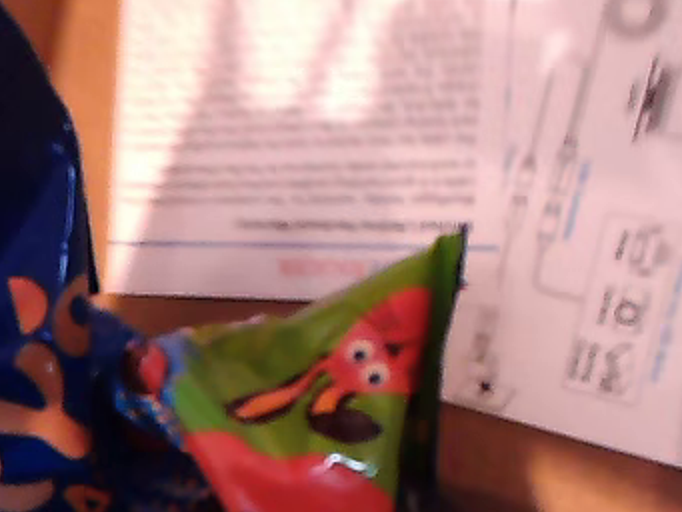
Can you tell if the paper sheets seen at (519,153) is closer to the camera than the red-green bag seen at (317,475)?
no
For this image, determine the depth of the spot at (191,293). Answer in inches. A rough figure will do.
That's 6 in.
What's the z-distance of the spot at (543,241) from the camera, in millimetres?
It's about 147 mm away.
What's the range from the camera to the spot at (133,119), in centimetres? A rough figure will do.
17 cm.
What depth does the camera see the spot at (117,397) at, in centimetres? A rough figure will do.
Its depth is about 11 cm.
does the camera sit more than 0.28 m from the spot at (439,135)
no
